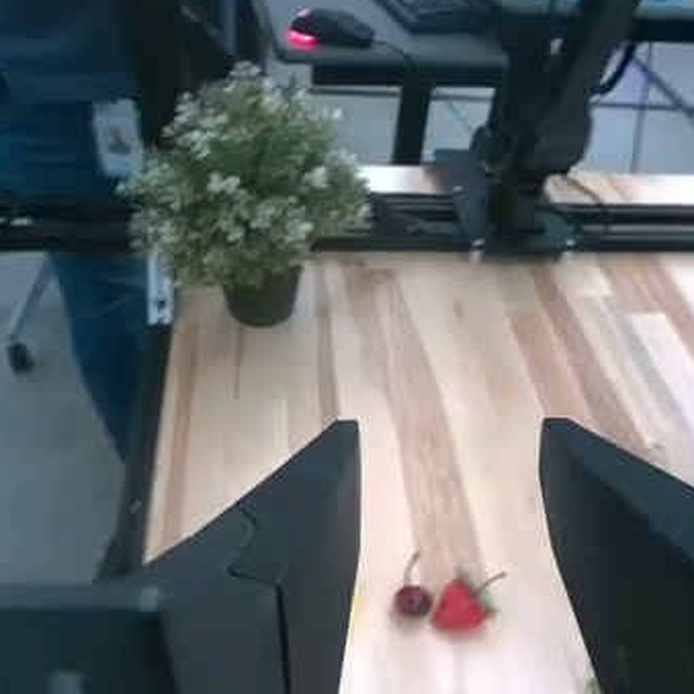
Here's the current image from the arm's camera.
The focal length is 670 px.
Query: How far is the fruit at [412, 602] beyond where the jaws currently end, along the gripper axis? Tell me briefly.
Result: Around 241 mm to go.
Query: How far is the red strawberry at [465, 609] beyond where the jaws currently end, along the gripper axis? Tell me briefly.
Result: Around 241 mm to go.
Query: The red strawberry at [465, 609] is the target. How far do I shift sideways and vertically to align? Tell me briefly.
Result: Slide 38 mm to the right and 263 mm down.
Query: In the wrist cam view, is the fruit at [412, 602] up or down from where the gripper points, and by how much? Tell me briefly.
Result: Move 257 mm down.
